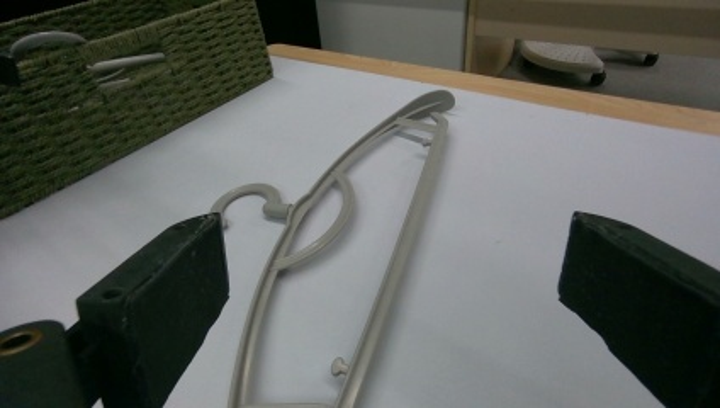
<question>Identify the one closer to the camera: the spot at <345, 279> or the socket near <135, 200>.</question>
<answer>I can't see the socket here.</answer>
<question>Find the depth of the spot at <119, 252>. In cm, please.</question>
<answer>30.2 centimeters</answer>
<question>What's the depth of the spot at <177, 351> in this frame, in cm?</question>
<answer>7.1 centimeters</answer>
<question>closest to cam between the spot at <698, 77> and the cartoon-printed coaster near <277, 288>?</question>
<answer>This image doesn't seem to have a cartoon-printed coaster in it.</answer>
<question>Point to an olive woven basket.</question>
<answer><128, 94></answer>
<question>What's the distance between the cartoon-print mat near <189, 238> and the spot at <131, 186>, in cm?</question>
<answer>This image doesn't seem to have a cartoon-print mat in it.</answer>
